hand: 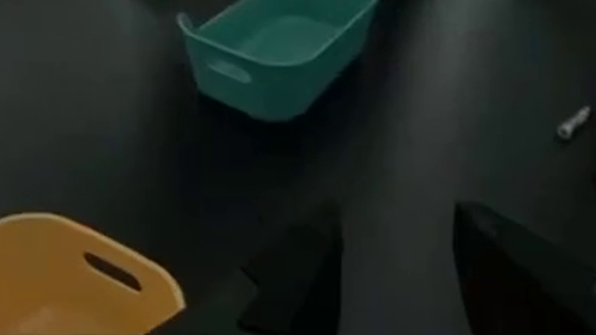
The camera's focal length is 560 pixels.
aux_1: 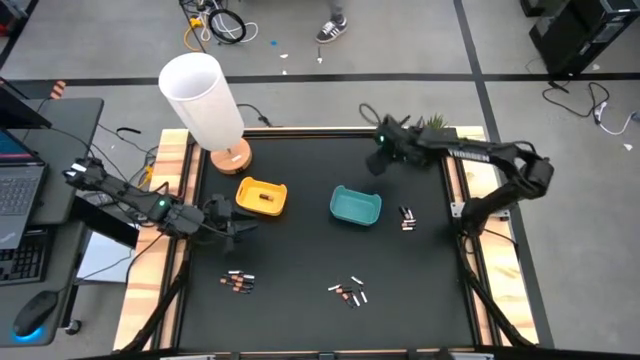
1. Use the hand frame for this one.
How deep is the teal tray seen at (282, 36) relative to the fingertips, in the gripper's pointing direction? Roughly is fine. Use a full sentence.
Looking down the gripper's axis, the fingertips are behind the teal tray seen at (282, 36) by 0.37 meters.
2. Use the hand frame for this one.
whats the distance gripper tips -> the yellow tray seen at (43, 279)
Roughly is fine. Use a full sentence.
The separation between the fingertips and the yellow tray seen at (43, 279) measures 0.22 meters.
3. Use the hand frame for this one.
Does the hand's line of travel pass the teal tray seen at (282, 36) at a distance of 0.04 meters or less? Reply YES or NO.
NO.
